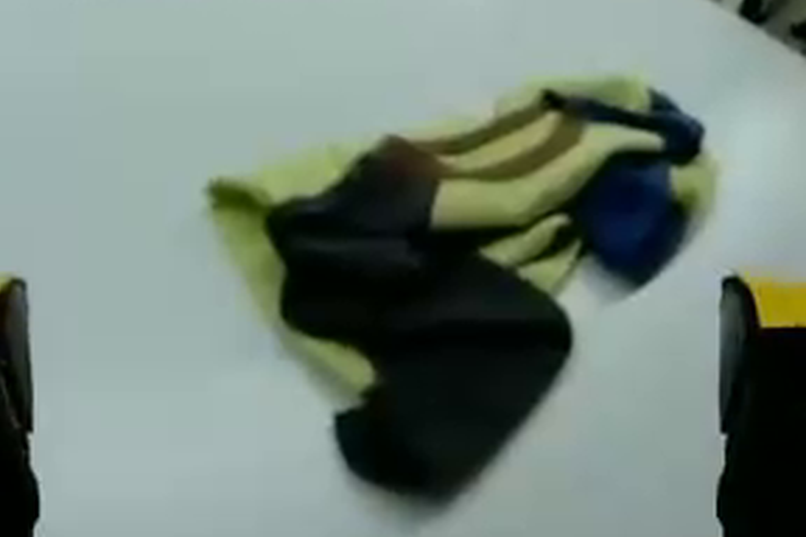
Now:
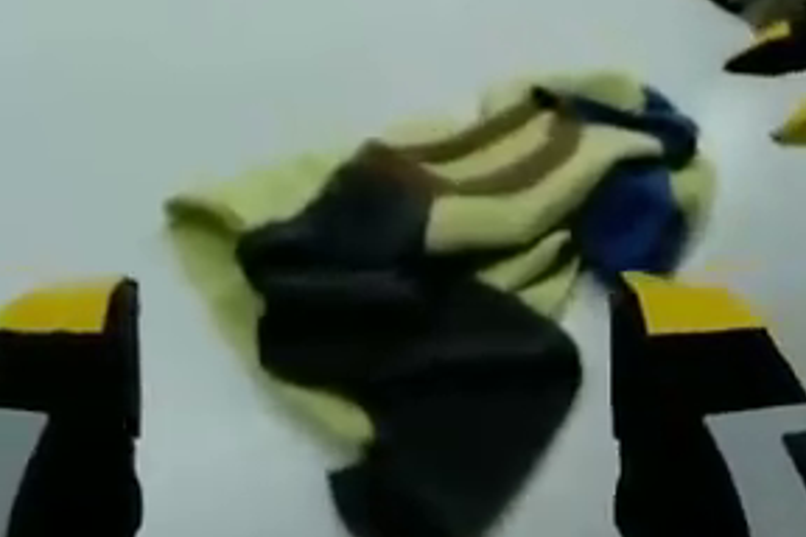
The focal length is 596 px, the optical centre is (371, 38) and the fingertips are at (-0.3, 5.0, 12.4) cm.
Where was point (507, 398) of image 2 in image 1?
[501, 357]
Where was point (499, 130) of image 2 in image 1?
[510, 126]
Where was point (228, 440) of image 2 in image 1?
[248, 384]
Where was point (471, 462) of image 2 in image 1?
[465, 411]
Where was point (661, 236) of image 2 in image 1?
[659, 224]
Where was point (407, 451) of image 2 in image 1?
[406, 398]
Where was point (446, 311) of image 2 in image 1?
[451, 281]
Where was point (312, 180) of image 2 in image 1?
[335, 166]
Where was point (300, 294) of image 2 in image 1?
[320, 262]
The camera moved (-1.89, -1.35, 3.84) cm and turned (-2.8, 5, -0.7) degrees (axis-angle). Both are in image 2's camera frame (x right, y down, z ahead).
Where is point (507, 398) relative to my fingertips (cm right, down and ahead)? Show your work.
Match in image 1: (501, 357)
Lens distortion: too large to triangulate
Estimated depth ≈ 19.2 cm
Right of the camera ≈ 5.2 cm
Down from the camera ≈ 13.7 cm
Offset = (right, down, depth) - fingertips = (5.2, 13.7, 19.2) - (-0.3, 5.0, 12.4) = (5.5, 8.7, 6.8) cm
Between the fingers? no
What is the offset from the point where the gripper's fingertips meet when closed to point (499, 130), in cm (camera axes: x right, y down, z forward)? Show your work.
Match in image 1: (510, 126)
Lens distortion: small
With the camera's turn undone = (510, 126) rotated by (2.8, -5, 0.7) degrees = (455, 97)
Disparity in x = 455 - 499 = -44 px
Pixels from centre = 455 - 371 = 84 px
Depth = (focal length · move right - pixels from centre · move ahead) / disparity = (596 · (-1.89) - 84 · 3.84) / (-44) = (-1126.44 - 322.56) / (-44) = -1449 / (-44) = 32.9 cm
Right of the camera ≈ 7.3 cm
Down from the camera ≈ 5.2 cm
Offset = (right, down, depth) - fingertips = (7.3, 5.2, 32.9) - (-0.3, 5.0, 12.4) = (7.6, 0.2, 20.5) cm
Between the fingers? no
